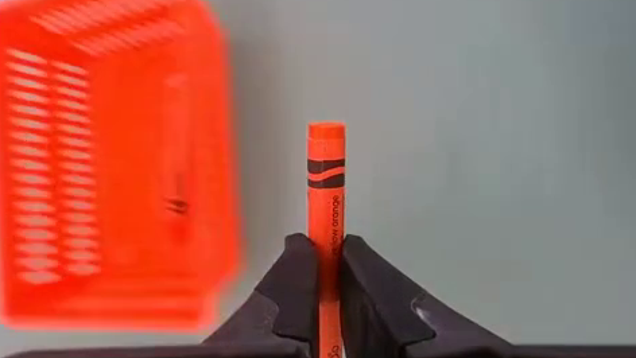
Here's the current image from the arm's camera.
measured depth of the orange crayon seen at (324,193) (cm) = 9.4
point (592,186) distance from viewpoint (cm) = 18.1
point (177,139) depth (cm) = 23.3
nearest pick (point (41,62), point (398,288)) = point (398,288)
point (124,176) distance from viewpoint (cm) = 24.1
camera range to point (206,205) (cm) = 17.8
